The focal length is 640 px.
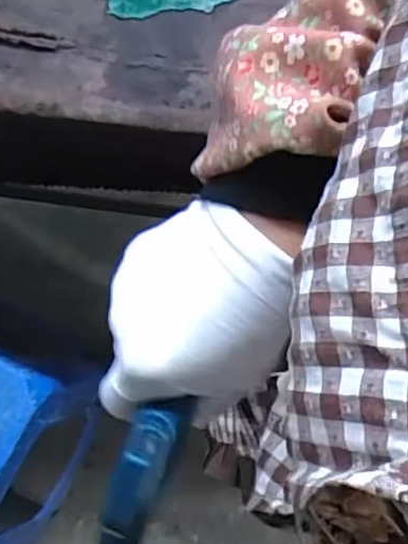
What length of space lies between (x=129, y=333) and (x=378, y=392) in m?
0.13

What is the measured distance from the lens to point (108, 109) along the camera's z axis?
53.7 cm

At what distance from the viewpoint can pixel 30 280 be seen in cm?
121.8

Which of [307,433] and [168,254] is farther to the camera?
[168,254]

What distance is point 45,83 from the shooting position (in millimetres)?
541

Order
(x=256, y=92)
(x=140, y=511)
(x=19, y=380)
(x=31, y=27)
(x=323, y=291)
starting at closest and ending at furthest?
(x=323, y=291) < (x=256, y=92) < (x=140, y=511) < (x=31, y=27) < (x=19, y=380)

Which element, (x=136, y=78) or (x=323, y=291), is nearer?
(x=323, y=291)

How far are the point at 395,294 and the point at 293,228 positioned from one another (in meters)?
0.09

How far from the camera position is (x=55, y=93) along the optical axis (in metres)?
0.54

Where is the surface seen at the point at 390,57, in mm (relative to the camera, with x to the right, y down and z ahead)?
(65, -74, 214)

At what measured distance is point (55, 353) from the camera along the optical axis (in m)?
1.09

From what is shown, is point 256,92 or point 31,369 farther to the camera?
point 31,369

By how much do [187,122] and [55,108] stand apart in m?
0.11

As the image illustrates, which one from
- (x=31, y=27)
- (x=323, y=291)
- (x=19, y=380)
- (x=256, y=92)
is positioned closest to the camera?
(x=323, y=291)

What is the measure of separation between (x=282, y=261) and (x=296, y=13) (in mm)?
114

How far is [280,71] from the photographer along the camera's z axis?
0.861ft

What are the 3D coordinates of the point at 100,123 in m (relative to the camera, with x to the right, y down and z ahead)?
(-0.088, -0.127, 0.540)

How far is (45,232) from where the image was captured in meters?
1.28

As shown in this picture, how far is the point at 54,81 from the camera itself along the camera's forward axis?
21.37 inches

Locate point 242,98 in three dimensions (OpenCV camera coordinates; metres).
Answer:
(0.016, -0.071, 0.256)

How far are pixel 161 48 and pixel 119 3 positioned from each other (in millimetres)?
59

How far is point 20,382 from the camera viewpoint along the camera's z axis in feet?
2.62
